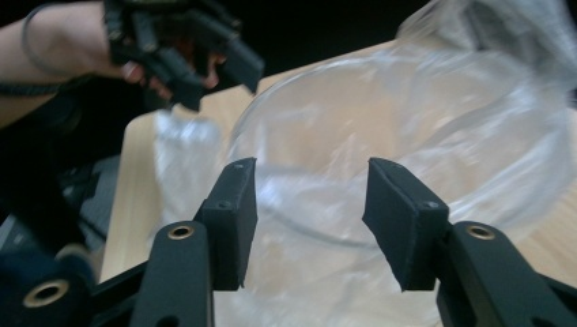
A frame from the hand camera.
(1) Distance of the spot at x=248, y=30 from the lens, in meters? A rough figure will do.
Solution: 1.04m.
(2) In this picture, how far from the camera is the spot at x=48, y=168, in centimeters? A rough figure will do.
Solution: I'd say 41cm.
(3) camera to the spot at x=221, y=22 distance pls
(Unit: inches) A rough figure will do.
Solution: Roughly 9in.
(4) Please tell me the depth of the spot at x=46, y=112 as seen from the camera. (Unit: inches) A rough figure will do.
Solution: I'd say 15in.
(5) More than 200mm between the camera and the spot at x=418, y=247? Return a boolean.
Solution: false
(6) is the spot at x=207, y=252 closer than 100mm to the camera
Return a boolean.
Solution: true
